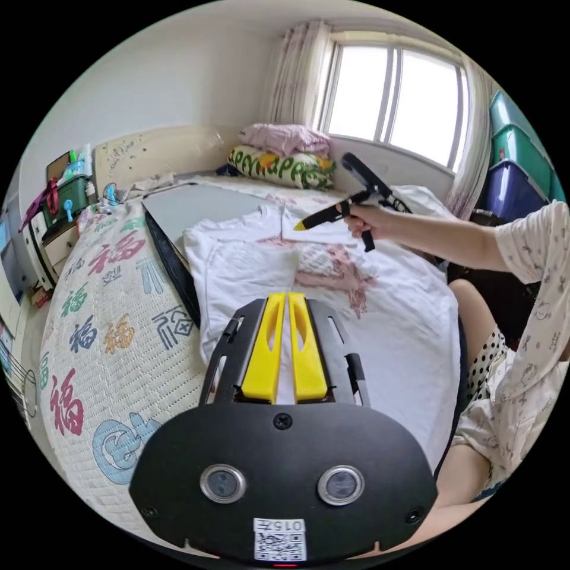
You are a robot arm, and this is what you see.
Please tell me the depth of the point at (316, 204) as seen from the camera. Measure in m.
Depth: 1.128 meters.
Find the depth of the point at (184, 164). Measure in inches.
I'd estimate 69.3 inches.
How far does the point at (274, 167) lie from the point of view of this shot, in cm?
Close to 157.3 centimeters.
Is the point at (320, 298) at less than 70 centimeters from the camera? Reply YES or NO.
YES
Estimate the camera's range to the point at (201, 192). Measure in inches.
I'd say 41.6 inches.
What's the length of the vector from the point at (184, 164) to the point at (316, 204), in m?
Estimated: 2.209 meters.
